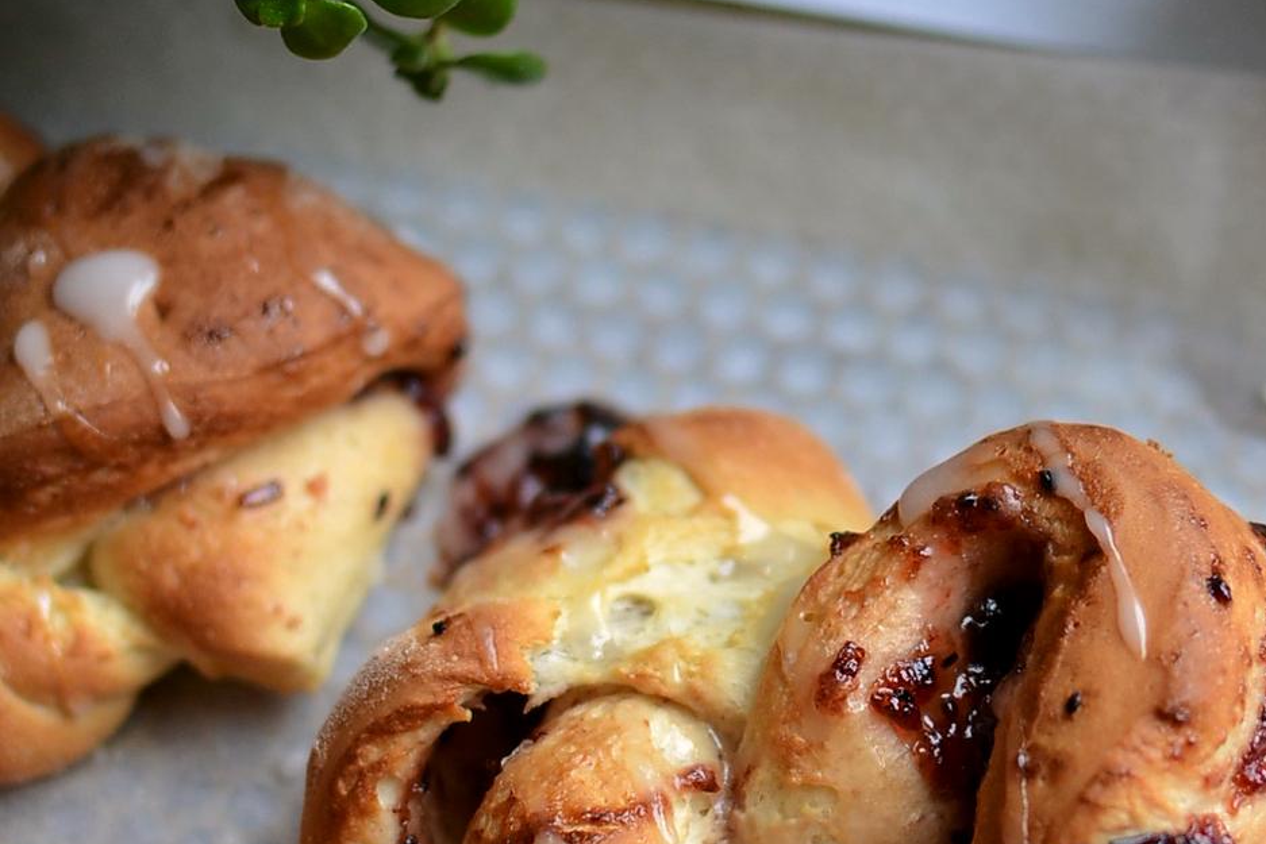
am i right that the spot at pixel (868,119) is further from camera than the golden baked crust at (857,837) yes
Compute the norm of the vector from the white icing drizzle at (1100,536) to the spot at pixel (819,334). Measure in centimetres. 8.1
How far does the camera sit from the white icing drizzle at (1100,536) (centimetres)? 32.7
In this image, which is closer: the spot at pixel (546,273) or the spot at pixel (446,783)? spot at pixel (446,783)
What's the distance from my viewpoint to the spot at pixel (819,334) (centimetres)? 40.0
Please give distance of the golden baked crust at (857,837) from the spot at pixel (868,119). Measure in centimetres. 10.7
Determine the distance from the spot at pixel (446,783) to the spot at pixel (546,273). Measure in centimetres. 7.8
